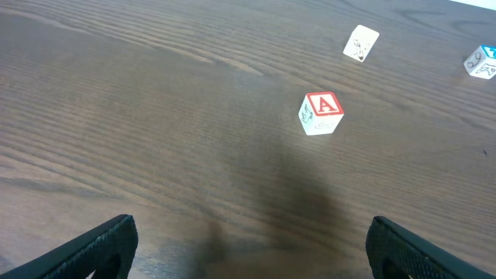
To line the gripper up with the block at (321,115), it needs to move sixty-six millimetres right.
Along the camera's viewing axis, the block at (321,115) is two hundred thirty millimetres out.
